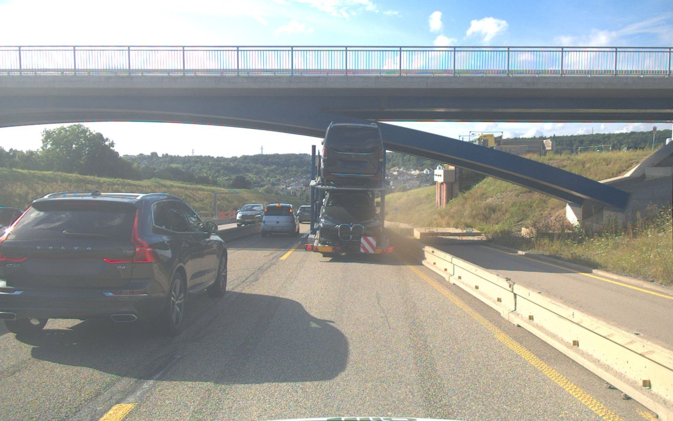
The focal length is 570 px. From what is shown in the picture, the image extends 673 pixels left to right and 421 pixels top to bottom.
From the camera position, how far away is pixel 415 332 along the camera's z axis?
23.0ft

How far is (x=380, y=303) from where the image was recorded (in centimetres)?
905

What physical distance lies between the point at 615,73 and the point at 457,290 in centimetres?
2318

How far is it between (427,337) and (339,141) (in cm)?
1008

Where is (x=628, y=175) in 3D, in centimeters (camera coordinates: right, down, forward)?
(1764, -183, 3484)

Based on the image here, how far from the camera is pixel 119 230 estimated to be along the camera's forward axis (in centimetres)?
535

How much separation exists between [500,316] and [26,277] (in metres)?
5.97

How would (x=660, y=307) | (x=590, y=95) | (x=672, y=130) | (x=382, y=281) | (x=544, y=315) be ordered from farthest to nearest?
1. (x=672, y=130)
2. (x=590, y=95)
3. (x=382, y=281)
4. (x=660, y=307)
5. (x=544, y=315)

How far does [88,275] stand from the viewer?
207 inches

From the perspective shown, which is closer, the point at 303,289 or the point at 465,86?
the point at 303,289

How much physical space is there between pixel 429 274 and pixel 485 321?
17.4 feet

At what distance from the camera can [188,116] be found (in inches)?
1197

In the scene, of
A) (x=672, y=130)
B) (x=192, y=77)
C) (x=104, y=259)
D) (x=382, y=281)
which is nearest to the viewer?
(x=104, y=259)

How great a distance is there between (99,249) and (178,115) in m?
26.6

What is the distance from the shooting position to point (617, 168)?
38634 millimetres

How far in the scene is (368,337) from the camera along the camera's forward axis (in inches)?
264

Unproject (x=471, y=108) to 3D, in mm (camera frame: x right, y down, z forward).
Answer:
(6529, -4737, 28572)

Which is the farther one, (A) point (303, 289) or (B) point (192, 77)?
(B) point (192, 77)

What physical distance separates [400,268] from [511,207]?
3055 cm

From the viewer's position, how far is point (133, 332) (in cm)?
543

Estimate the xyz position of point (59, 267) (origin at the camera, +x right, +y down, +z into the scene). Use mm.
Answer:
(-2655, 538, 5317)

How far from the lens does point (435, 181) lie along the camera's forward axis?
64848 mm

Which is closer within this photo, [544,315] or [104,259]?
[104,259]
